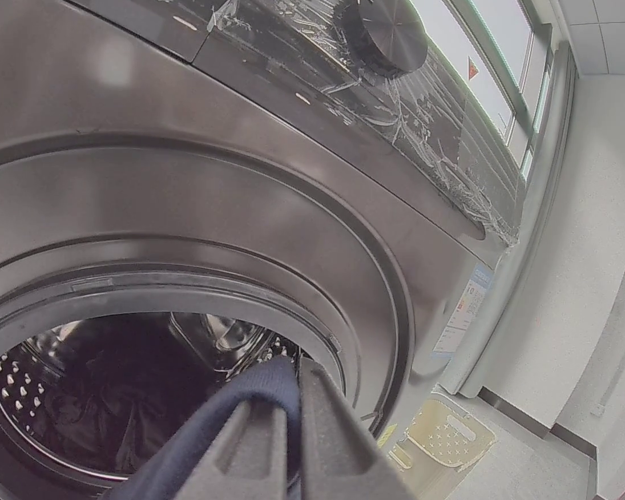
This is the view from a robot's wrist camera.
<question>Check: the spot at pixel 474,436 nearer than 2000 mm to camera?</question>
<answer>Yes</answer>
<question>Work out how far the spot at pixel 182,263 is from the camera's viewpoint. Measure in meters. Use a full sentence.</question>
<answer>The range from the camera to the spot at pixel 182,263 is 0.150 m.</answer>
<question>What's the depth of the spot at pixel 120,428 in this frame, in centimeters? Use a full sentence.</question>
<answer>From the viewpoint of this photo, the spot at pixel 120,428 is 30.7 cm away.</answer>
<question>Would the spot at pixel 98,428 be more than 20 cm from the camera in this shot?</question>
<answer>Yes</answer>
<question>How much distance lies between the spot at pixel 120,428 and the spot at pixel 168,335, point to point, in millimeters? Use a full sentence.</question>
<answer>Taking depth into account, the spot at pixel 120,428 and the spot at pixel 168,335 are 173 mm apart.</answer>
